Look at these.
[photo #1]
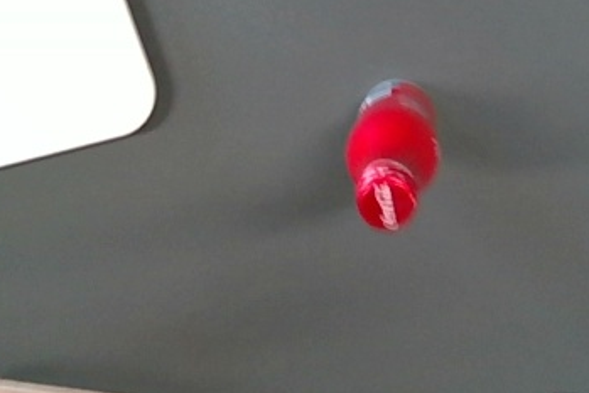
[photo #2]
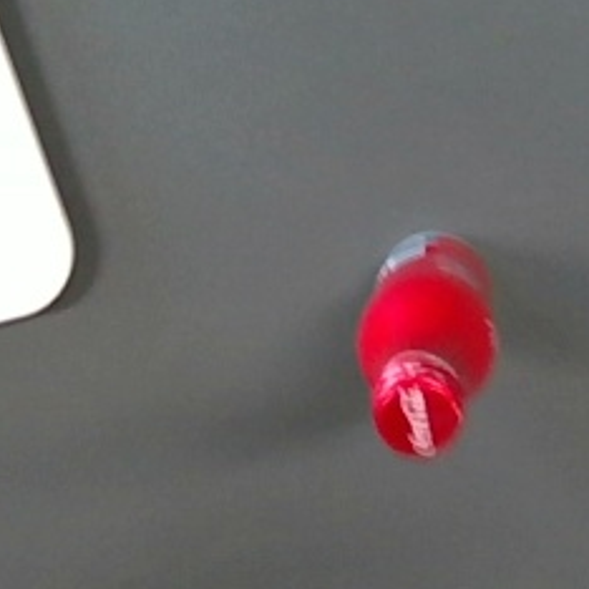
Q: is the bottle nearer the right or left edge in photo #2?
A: Right.
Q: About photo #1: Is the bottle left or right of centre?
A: Right.
